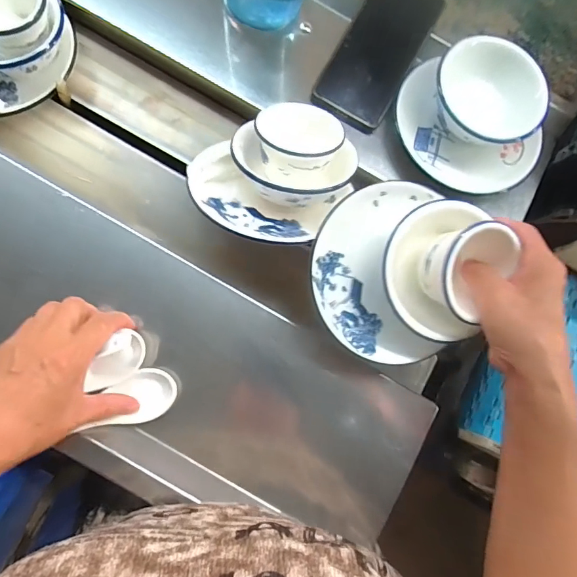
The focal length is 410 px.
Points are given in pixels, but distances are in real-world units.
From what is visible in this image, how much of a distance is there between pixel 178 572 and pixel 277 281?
248 mm

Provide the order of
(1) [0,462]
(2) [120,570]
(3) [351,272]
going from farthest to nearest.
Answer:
(3) [351,272] > (1) [0,462] > (2) [120,570]

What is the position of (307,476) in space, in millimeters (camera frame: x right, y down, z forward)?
(19, 188, 415)

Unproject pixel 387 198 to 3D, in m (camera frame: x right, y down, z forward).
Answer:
(0.086, -0.078, 0.359)

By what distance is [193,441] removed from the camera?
1.424ft

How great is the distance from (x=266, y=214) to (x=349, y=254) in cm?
8.5

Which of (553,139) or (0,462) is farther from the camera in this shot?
(553,139)

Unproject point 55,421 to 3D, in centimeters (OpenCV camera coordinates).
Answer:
(-16.4, 9.3, 28.9)

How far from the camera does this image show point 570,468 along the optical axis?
0.28m

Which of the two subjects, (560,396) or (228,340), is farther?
(228,340)

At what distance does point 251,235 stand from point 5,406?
0.21 metres

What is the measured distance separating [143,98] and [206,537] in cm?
41.2

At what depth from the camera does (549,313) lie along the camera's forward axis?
0.965 feet

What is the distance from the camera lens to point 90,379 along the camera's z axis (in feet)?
1.11

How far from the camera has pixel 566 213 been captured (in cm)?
43.9

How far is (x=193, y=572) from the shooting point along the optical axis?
208mm

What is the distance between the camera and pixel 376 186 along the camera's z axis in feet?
1.16

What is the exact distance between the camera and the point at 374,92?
0.42 meters

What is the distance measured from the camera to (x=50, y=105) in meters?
0.41

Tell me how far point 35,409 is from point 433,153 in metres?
0.41

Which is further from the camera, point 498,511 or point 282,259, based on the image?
point 282,259

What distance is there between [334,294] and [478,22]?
165.9 centimetres

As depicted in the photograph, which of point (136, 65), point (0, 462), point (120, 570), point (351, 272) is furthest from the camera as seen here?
point (136, 65)
